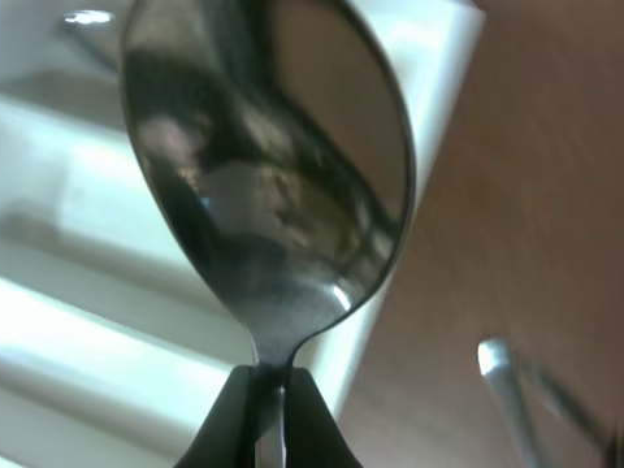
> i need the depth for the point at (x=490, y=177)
about 27.1 cm
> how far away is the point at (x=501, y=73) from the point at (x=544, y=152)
about 5.5 cm
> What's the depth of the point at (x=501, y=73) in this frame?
about 27.1 cm
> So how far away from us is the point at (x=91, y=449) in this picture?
about 27.3 cm
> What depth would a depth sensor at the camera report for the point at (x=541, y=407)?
about 27.0 cm
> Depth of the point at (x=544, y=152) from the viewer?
about 27.0 cm
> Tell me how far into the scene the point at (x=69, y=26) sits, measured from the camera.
about 27.5 cm
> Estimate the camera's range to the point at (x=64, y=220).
about 27.7 cm
